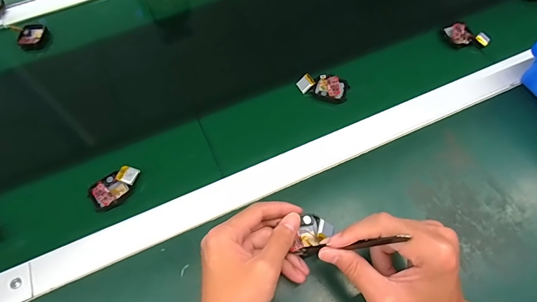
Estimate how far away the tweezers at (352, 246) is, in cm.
30.0
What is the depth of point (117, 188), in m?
0.393
